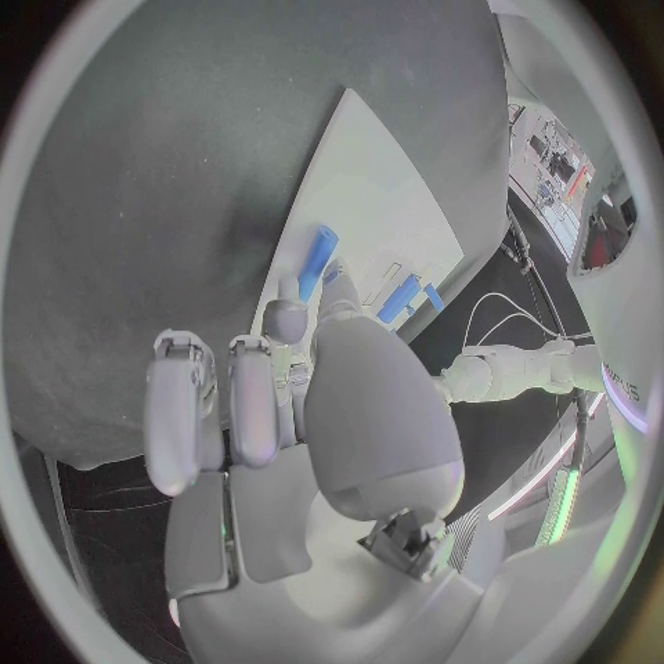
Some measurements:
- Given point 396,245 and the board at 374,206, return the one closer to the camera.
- Closer: the board at 374,206
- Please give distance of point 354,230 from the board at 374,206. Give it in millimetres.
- Best guess: 21 millimetres.
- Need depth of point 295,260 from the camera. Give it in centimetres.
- It's 13.0 centimetres away.
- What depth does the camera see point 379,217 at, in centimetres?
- It's roughly 13.6 centimetres from the lens.
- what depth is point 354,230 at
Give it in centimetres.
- Maybe 13.5 centimetres.
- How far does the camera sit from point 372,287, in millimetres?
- Around 195 millimetres.
